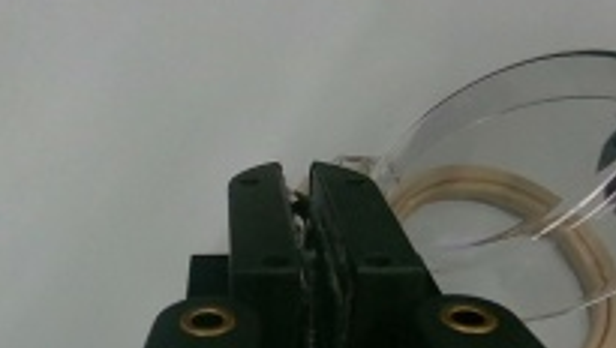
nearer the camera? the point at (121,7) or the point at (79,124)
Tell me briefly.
The point at (79,124) is closer to the camera.
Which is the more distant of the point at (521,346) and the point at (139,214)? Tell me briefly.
The point at (139,214) sits farther back.
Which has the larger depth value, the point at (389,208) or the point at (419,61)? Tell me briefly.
That's the point at (419,61).
